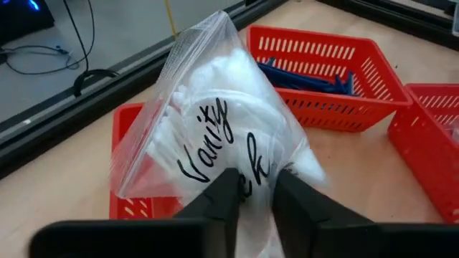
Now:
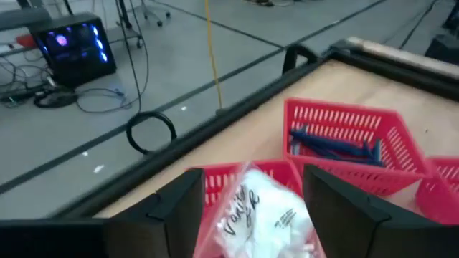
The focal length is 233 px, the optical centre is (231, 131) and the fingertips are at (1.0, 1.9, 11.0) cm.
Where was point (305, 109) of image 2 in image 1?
[272, 39]
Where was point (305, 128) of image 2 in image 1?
[272, 63]
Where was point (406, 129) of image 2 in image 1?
[382, 57]
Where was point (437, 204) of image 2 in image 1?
[413, 138]
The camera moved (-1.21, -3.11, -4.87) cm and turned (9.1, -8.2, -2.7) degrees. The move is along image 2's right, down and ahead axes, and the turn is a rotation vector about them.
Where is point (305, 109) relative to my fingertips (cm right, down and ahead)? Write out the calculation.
Same point in image 1: (272, 39)
Lens distortion: small
Corrected for the turn = (272, 39) rotated by (-9.1, 8.2, 2.7) degrees = (308, 80)
Parallax in y = 80 - 109 = -29 px
Pixels from centre = 80 - 131 = -51 px
Depth = (focal length * move down - pixels from centre * move ahead) / parallax = (233 * (-3.11) - (-51) * (-4.87)) / (-29) = (-724.63 - 248.37) / (-29) = -973 / (-29) = 33.6 cm
Right of the camera ≈ 10.8 cm
Down from the camera ≈ -3.3 cm
From the fingertips = (right, down, depth) - fingertips = (10.8, -3.3, 33.6) - (1.0, 1.9, 11.0) = (9.8, -5.2, 22.6) cm
Is that point where the fingertips would close? no
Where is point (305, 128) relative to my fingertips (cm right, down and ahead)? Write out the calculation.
Same point in image 1: (272, 63)
Lens distortion: small
Corrected for the turn = (272, 63) rotated by (-9.1, 8.2, 2.7) degrees = (308, 103)
Parallax in y = 103 - 128 = -25 px
Pixels from centre = 103 - 131 = -28 px
Depth = (focal length * move down - pixels from centre * move ahead) / parallax = (233 * (-3.11) - (-28) * (-4.87)) / (-25) = (-724.63 - 136.36) / (-25) = -860.99 / (-25) = 34.4 cm
Right of the camera = (x - centre x) * depth / focal length = (305 - 231) * 34.4 / 233 = 10.9 cm
Down from the camera = (y - centre y) * depth / focal length = (128 - 131) * 34.4 / 233 = -0.4 cm
From the fingertips = (right, down, depth) - fingertips = (10.9, -0.4, 34.4) - (1.0, 1.9, 11.0) = (9.9, -2.3, 23.4) cm
Is that point where the fingertips would close? no
